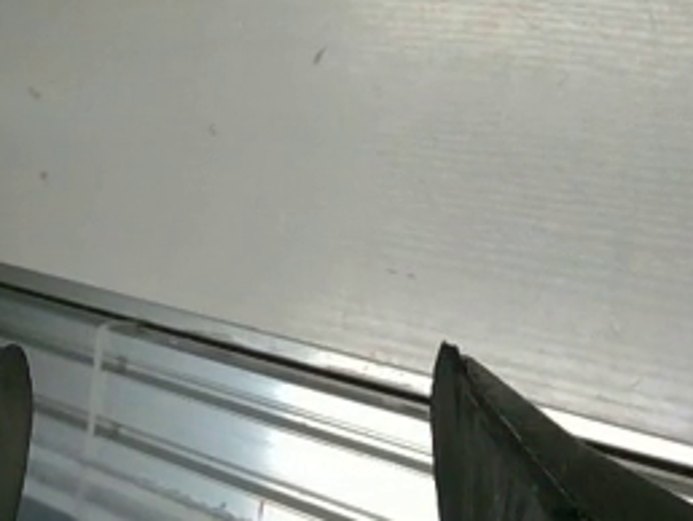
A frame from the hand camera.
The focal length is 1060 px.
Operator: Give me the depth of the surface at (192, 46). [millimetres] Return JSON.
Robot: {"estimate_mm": 441}
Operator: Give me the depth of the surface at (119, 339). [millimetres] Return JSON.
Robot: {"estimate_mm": 459}
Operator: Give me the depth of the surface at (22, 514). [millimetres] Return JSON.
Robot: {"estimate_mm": 494}
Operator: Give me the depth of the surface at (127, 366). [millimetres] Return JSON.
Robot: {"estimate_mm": 457}
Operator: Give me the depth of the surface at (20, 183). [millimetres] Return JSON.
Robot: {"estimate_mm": 501}
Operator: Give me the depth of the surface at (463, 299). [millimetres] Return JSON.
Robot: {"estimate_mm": 371}
